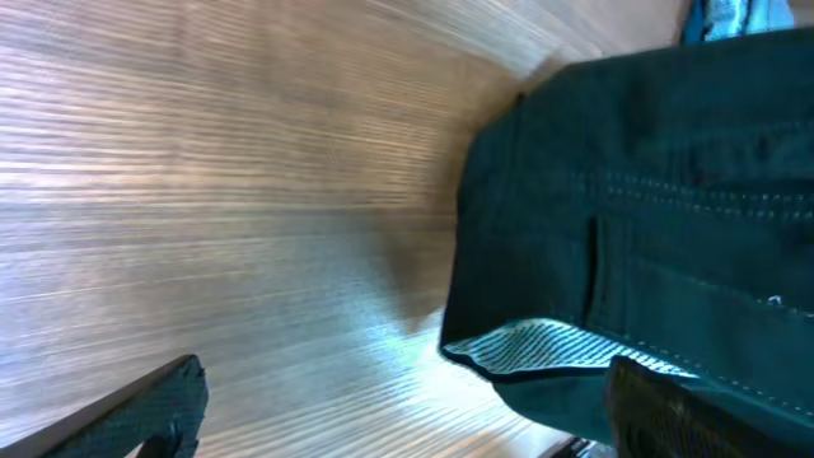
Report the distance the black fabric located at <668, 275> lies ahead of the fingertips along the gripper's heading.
~7.3 cm
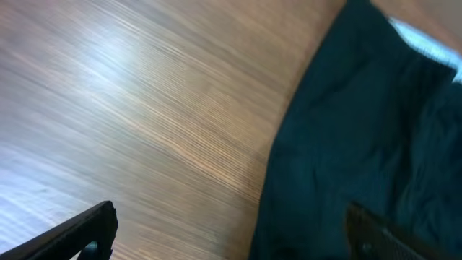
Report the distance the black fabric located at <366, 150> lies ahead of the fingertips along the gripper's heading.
~22.4 cm
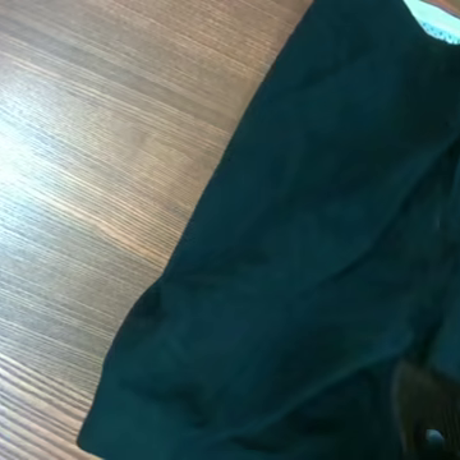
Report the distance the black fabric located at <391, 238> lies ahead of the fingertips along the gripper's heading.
~26.9 cm
